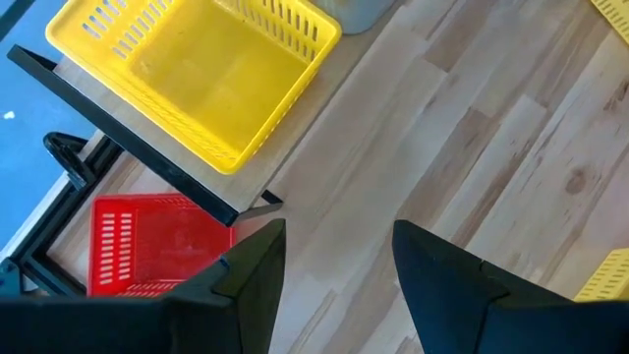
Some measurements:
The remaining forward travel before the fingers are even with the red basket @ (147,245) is 23.6 centimetres.
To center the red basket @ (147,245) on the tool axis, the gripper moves 21.6 centimetres left and 15.0 centimetres down.
